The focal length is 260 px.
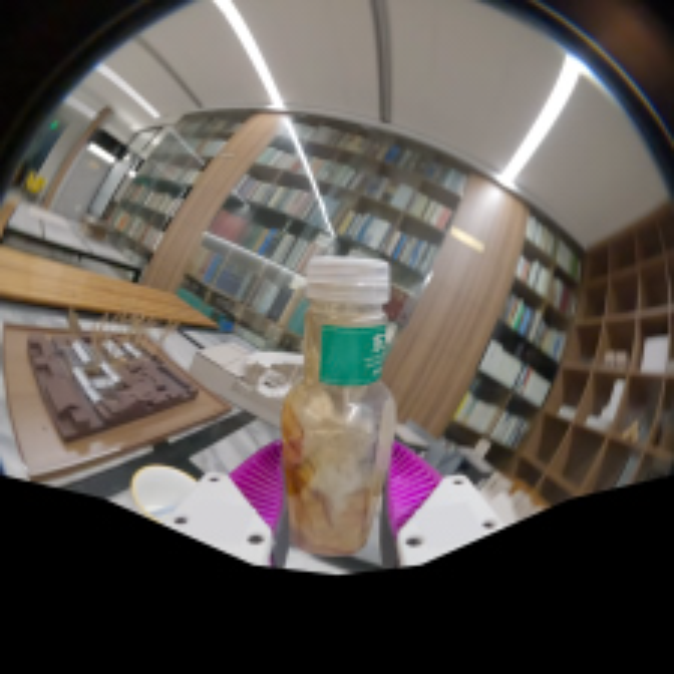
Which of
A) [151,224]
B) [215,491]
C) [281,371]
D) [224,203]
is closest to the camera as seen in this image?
[215,491]

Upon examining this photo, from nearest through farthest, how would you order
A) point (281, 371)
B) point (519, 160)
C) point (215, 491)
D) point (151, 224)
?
point (215, 491), point (281, 371), point (519, 160), point (151, 224)

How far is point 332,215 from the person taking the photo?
2.277 meters

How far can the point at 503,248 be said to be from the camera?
2044 mm

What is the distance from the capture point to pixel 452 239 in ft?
6.946

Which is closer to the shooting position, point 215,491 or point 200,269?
point 215,491

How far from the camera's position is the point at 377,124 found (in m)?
2.191

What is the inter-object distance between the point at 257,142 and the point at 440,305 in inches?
112.05

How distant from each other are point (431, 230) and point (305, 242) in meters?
1.184

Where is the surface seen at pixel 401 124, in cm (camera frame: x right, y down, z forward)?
(71.2, -234.6, 213.0)

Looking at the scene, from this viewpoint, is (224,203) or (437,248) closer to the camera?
(437,248)

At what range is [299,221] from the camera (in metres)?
2.322

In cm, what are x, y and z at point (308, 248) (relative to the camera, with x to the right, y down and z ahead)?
(-26.4, -79.7, 228.8)

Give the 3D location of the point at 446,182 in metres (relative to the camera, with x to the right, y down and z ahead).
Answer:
(1.105, -1.559, 2.156)

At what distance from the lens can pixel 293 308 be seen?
2.272 metres

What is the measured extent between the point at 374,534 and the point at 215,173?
356.8cm

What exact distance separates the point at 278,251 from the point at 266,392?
1.881m

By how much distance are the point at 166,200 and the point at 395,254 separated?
3047 millimetres

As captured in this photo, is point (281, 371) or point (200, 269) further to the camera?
point (200, 269)

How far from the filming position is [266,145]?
2442 millimetres

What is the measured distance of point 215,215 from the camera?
245.4cm

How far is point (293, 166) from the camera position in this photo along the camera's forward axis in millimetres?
2371

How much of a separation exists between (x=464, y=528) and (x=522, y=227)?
2.946m
